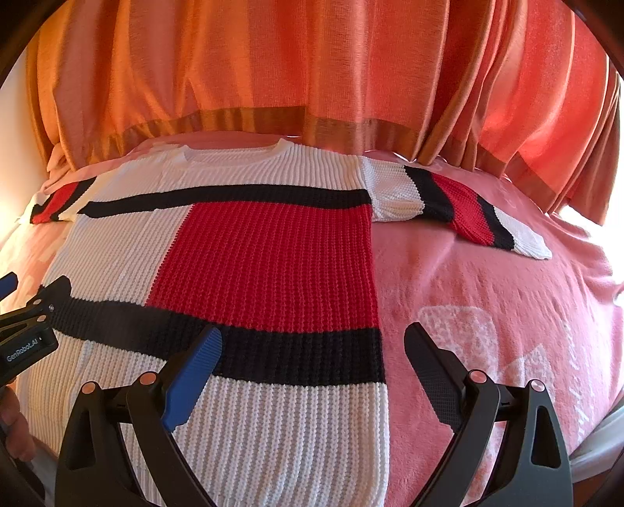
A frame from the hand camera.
which of the point at 262,387 and the point at 317,144 does the camera see from farther away Probably the point at 317,144.
What distance separates the pink blanket at pixel 507,312 from the point at 513,307? roughly 1.9 centimeters
From where this photo was taken, how far away is the point at 182,201? It's 30.2 centimeters away.
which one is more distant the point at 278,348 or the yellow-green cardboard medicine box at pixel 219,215 No yellow-green cardboard medicine box in view, so I can't say.
